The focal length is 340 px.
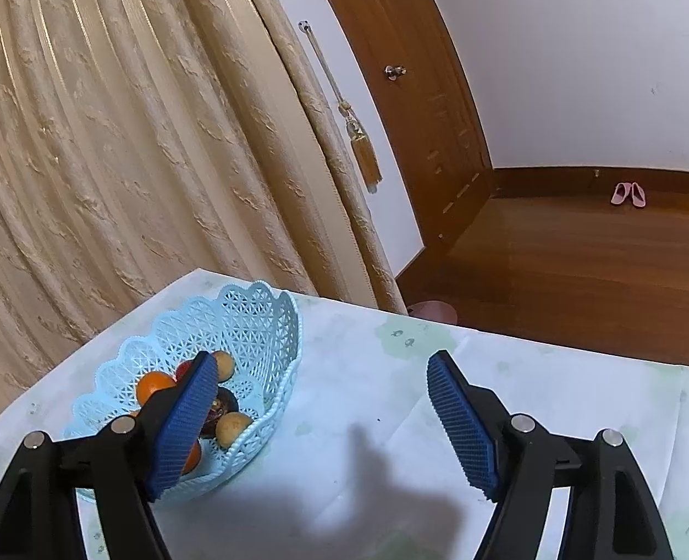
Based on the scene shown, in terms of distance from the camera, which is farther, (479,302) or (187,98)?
(479,302)

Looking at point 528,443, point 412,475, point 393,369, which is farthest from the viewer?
point 393,369

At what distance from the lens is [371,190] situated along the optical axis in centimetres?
128.6

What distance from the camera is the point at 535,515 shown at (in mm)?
45

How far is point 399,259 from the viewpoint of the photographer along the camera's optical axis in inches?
57.14

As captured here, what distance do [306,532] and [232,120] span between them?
838 millimetres

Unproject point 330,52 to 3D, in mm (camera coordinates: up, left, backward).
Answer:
(856, 37, -1069)

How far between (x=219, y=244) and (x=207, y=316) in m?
0.53

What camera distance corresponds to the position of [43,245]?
52.4 centimetres

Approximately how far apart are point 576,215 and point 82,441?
84.27 inches

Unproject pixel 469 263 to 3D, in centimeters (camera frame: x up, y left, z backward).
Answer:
(8.2, -64.1, -165.3)

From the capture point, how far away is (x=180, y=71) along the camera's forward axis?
2.062ft

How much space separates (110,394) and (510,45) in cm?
232.8

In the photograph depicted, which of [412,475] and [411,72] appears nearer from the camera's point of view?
[412,475]

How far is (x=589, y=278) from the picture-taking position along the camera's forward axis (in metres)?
1.20

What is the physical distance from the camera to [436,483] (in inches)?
5.42

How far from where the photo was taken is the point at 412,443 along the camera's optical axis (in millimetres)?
163

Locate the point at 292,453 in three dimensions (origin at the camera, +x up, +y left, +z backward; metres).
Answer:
(-0.105, 0.029, -0.184)

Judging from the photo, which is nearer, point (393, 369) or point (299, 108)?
point (393, 369)

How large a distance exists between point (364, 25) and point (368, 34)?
5.1cm

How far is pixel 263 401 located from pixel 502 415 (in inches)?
7.45

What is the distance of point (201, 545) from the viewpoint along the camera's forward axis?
135 millimetres

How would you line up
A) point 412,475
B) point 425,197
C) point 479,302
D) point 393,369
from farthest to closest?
point 425,197, point 479,302, point 393,369, point 412,475
